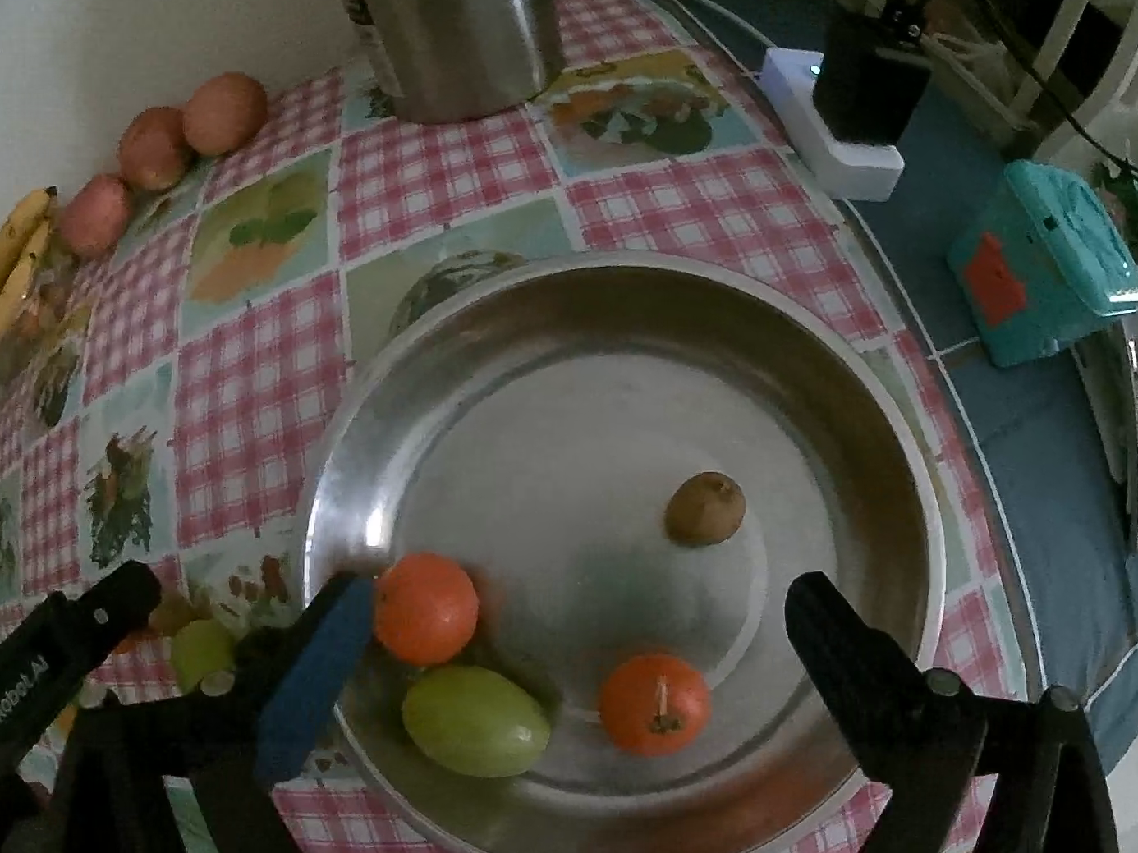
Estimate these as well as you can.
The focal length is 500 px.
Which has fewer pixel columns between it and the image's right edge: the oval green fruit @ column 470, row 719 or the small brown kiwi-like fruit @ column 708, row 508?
the small brown kiwi-like fruit
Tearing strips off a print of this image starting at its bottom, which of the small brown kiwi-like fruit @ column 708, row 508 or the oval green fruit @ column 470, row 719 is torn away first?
the oval green fruit
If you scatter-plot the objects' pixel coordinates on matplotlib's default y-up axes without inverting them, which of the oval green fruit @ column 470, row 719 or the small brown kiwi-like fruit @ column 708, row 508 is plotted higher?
the oval green fruit
